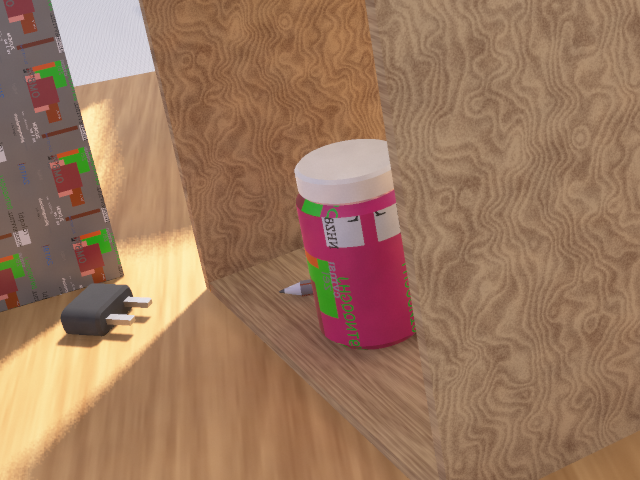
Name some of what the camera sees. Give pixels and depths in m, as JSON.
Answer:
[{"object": "plug", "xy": [101, 309], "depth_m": 0.763}]

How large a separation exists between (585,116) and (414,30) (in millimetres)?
95

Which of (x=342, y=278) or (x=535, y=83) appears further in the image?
(x=342, y=278)

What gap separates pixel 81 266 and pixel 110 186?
0.184 metres

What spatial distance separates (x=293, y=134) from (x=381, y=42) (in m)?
0.335

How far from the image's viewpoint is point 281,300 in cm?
75.6

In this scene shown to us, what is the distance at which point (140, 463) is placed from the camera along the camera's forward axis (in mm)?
635

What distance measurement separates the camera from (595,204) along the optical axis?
0.529 metres

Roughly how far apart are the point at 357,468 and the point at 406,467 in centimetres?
2.9

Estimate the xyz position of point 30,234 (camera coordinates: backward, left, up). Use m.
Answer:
(-0.810, 0.193, 0.004)

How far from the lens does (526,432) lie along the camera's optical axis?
555 millimetres

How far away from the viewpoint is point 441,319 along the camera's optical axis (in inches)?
20.12

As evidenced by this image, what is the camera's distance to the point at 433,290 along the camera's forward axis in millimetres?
504

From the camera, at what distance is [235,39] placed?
2.457 feet

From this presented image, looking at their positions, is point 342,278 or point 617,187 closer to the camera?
point 617,187

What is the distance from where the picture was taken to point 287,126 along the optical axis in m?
0.784

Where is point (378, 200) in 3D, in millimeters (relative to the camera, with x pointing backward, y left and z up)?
(-646, -31, 21)

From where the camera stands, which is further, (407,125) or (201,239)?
(201,239)
